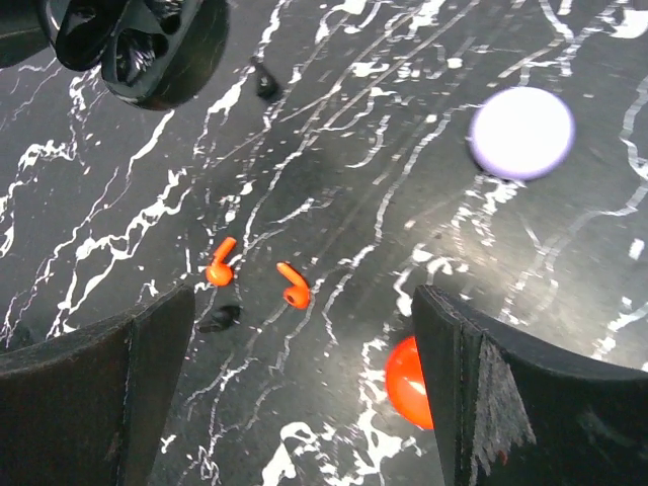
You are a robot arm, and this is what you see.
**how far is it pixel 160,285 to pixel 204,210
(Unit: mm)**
64 mm

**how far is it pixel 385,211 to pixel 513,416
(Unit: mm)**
177 mm

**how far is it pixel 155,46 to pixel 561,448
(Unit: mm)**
133 mm

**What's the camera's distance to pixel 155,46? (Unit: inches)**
4 in

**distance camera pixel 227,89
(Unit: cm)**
29 cm

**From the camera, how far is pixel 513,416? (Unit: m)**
0.08 m

